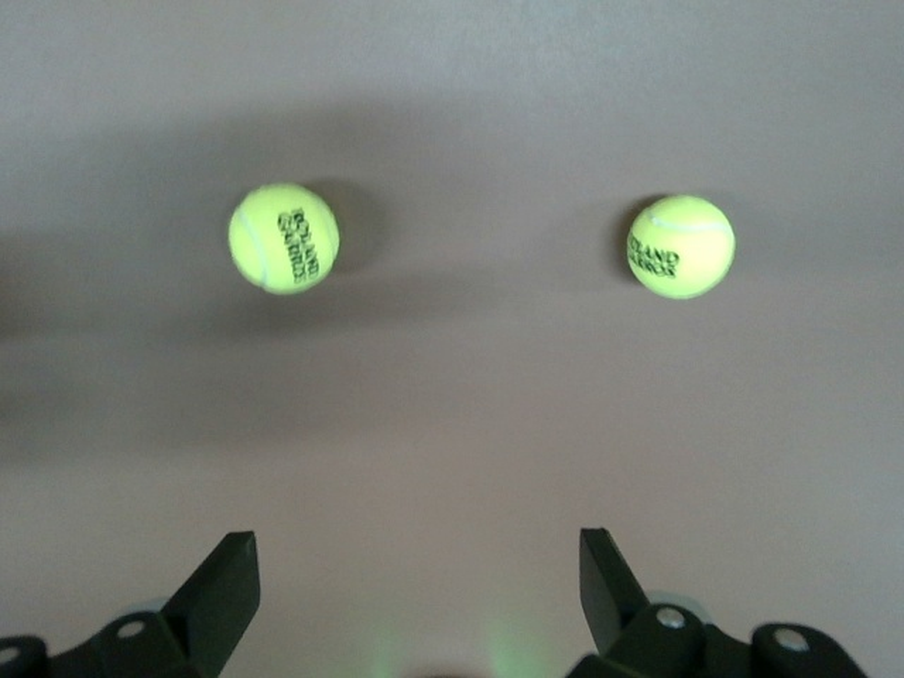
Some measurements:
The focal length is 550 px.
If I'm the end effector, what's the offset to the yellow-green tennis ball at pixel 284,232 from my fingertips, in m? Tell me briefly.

0.092 m left, 0.106 m up and 0.185 m forward, relative to the hand.

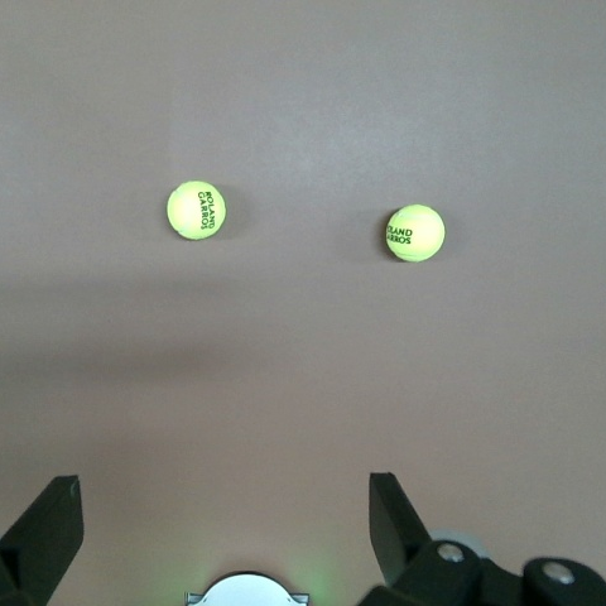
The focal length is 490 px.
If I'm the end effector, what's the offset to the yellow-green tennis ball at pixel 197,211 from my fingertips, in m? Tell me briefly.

0.055 m left, 0.120 m up and 0.419 m forward, relative to the hand.

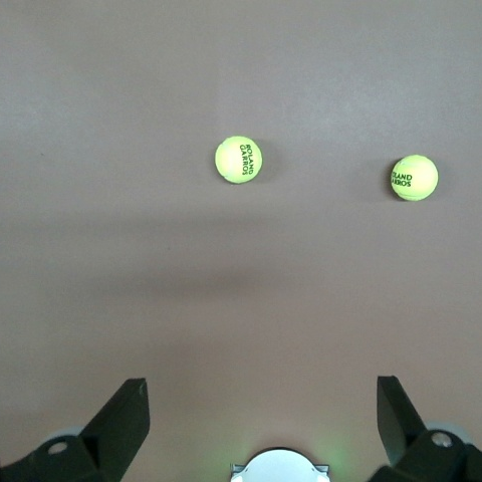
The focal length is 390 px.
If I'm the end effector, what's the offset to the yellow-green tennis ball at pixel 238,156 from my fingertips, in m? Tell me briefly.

0.057 m left, 0.137 m up and 0.414 m forward, relative to the hand.

